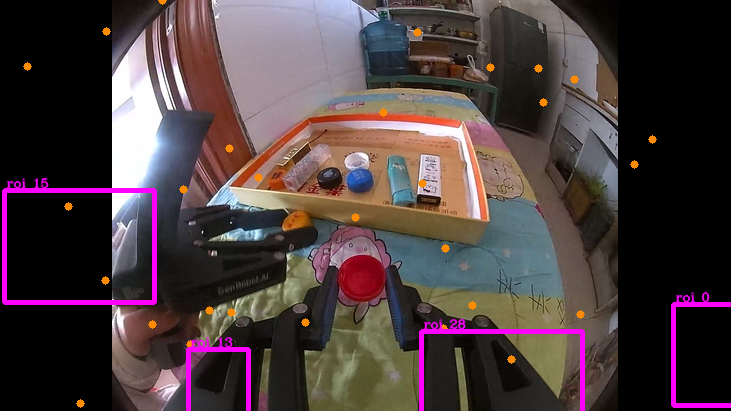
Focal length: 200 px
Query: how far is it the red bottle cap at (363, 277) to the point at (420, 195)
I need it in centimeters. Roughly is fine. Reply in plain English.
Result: 11 cm or so.
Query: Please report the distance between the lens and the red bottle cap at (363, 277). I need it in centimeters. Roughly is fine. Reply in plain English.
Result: I'd say 12 cm.
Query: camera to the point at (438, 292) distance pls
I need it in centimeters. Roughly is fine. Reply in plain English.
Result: Its depth is about 13 cm.
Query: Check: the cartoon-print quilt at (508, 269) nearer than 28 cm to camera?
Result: yes
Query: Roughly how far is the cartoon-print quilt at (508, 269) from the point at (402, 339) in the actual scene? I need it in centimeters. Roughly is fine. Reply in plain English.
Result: The distance is about 13 cm.
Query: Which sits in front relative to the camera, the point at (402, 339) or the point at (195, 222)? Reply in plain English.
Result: The point at (402, 339) is closest.
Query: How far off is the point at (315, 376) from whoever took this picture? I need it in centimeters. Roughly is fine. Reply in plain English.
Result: It's about 10 cm away.
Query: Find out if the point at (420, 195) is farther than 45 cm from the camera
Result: no
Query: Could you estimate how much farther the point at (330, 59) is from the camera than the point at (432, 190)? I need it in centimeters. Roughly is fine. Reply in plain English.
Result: I'd say 36 cm.
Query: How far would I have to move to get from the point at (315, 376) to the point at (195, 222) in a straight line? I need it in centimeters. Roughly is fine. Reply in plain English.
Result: The distance is about 15 cm.
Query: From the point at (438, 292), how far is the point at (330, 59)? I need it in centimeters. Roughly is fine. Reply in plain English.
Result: That's roughly 81 cm.
